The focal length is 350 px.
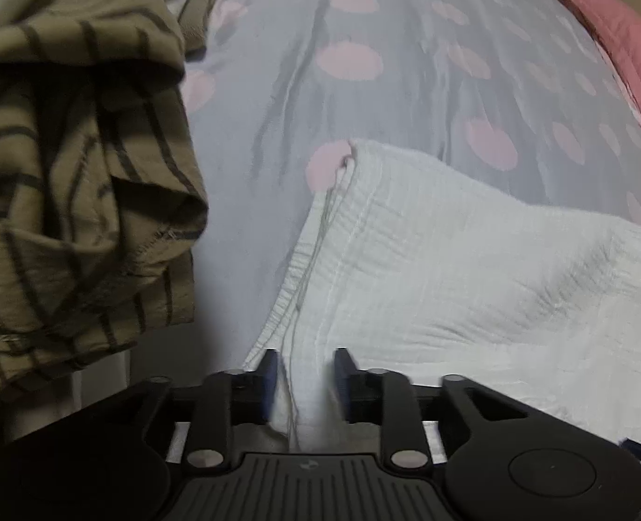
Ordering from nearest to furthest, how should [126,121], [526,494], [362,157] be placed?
[526,494], [126,121], [362,157]

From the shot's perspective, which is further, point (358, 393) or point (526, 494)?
point (358, 393)

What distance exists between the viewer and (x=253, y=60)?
0.29m

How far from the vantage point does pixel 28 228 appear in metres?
0.05

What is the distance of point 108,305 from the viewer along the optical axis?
0.07 metres

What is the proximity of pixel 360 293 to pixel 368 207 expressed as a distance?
5.0 cm

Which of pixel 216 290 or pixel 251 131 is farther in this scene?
pixel 251 131

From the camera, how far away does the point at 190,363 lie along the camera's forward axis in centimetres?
20.5

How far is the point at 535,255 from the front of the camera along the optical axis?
0.729 ft

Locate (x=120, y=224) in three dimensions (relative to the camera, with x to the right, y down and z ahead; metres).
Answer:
(-0.048, -0.009, 0.074)

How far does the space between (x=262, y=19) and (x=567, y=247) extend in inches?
15.06

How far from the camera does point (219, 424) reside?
7.2 cm

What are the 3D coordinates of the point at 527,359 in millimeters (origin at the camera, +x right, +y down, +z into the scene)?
(154, 71, 218)

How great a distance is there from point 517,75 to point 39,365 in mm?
578

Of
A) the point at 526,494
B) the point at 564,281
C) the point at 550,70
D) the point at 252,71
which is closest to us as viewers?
the point at 526,494

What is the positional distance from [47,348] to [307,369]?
0.422 feet

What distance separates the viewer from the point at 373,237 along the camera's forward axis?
0.20m

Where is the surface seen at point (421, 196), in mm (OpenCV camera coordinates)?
(66, -42, 220)

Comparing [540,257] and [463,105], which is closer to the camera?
[540,257]

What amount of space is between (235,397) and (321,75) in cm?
30.2

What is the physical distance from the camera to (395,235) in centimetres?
20.4

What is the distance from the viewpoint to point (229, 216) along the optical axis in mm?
240

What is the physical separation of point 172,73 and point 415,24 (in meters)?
0.45
